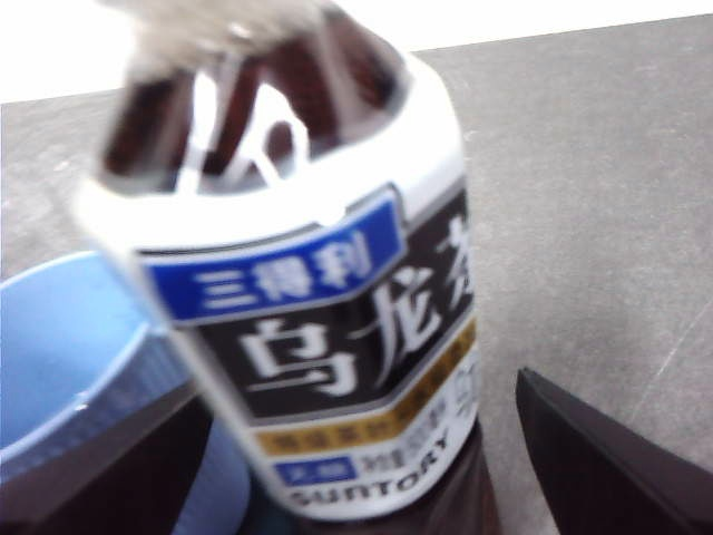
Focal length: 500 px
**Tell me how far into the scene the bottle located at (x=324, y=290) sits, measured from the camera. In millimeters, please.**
55

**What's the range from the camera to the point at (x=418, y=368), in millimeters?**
70

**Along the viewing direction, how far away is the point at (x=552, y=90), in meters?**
0.429

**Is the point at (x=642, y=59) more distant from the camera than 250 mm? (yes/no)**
Yes.

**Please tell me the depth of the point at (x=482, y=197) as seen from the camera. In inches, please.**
13.2

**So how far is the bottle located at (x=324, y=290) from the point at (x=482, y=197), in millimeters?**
297

